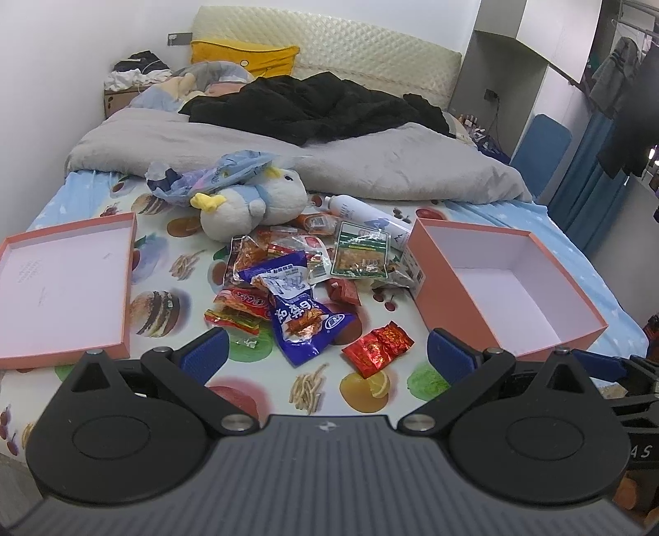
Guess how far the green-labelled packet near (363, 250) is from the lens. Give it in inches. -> approx. 22.9 inches
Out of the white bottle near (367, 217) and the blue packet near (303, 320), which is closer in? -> the blue packet
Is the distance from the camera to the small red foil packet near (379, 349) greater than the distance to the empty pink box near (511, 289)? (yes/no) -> no
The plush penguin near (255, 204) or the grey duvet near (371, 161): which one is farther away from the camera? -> the grey duvet
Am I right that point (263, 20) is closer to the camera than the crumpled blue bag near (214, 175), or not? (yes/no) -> no
